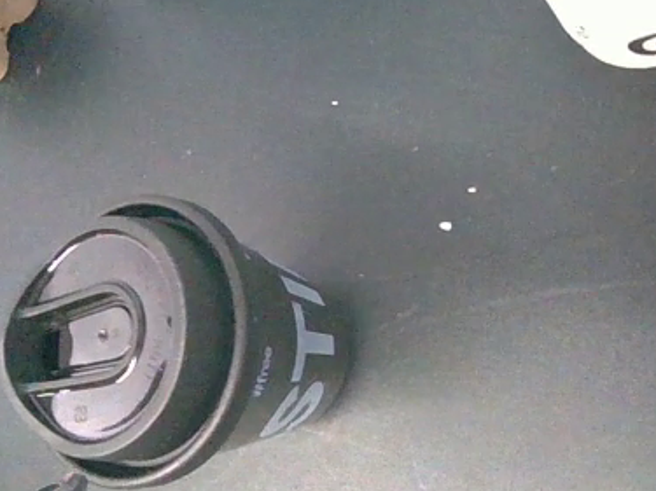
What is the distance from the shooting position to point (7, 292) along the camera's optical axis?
1.294ft

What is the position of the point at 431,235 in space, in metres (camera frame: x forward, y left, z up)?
(0.274, -0.042, 0.004)

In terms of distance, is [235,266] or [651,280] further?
[651,280]

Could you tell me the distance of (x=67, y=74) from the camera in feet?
1.329

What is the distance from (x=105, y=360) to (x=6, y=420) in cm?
20.9

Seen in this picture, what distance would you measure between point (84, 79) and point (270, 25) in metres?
0.122

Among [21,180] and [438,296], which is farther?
[21,180]

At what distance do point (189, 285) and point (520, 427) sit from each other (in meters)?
0.130

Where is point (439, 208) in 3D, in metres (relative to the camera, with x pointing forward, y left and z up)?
(0.274, -0.045, 0.015)

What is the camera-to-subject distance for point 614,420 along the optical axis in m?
0.225

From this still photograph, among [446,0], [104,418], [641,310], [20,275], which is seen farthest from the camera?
[20,275]

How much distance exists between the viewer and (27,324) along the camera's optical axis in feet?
0.715

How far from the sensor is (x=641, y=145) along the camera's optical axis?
23.9 cm

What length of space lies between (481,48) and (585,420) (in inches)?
6.00

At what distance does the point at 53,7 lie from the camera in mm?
423

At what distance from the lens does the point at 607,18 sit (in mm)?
209

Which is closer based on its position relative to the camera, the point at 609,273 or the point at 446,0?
the point at 609,273

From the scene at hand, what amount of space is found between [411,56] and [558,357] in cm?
14.1

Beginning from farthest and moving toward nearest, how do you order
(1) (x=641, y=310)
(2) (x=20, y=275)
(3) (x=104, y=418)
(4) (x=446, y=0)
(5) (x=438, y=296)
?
(2) (x=20, y=275)
(4) (x=446, y=0)
(5) (x=438, y=296)
(1) (x=641, y=310)
(3) (x=104, y=418)

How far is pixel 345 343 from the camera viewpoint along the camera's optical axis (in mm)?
270

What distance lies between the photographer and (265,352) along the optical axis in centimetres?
20.7

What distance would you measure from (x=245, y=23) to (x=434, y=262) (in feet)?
0.525

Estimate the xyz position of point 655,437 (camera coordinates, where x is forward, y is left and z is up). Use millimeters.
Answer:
(218, -110, -65)
